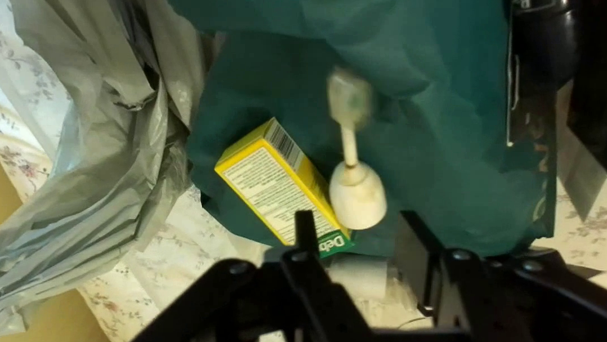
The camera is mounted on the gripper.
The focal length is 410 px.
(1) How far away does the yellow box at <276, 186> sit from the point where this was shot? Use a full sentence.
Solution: The distance between the lens and the yellow box at <276, 186> is 27.5 cm.
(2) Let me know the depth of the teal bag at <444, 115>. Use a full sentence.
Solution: The depth of the teal bag at <444, 115> is 20.1 cm.
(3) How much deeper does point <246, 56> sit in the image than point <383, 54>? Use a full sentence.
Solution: Depth-wise, point <246, 56> exceeds point <383, 54> by 7.5 cm.
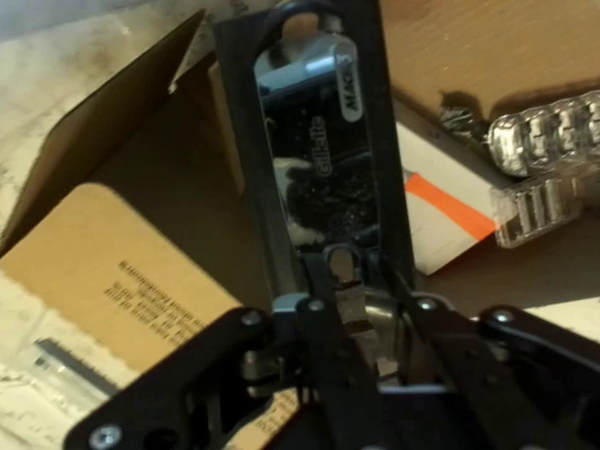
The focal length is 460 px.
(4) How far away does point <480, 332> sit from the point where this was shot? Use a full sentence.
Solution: The distance between the lens and point <480, 332> is 12.3 cm.
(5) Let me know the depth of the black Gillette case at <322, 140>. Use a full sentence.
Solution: The depth of the black Gillette case at <322, 140> is 16.5 cm.
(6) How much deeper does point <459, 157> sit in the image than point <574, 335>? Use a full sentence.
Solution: Depth-wise, point <459, 157> exceeds point <574, 335> by 25.1 cm.
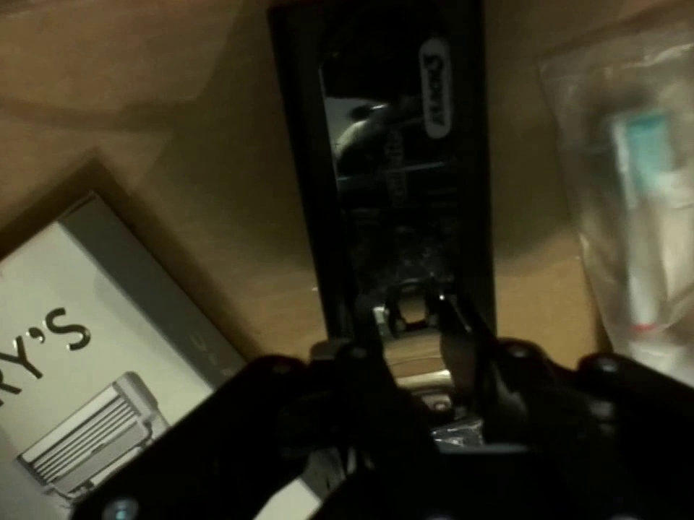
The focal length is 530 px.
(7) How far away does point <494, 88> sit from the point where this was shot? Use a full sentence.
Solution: The distance between the lens and point <494, 88> is 17.4 cm.
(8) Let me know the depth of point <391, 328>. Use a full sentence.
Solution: The depth of point <391, 328> is 16.7 cm.
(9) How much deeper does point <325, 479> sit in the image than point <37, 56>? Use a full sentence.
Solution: Depth-wise, point <325, 479> exceeds point <37, 56> by 4.4 cm.
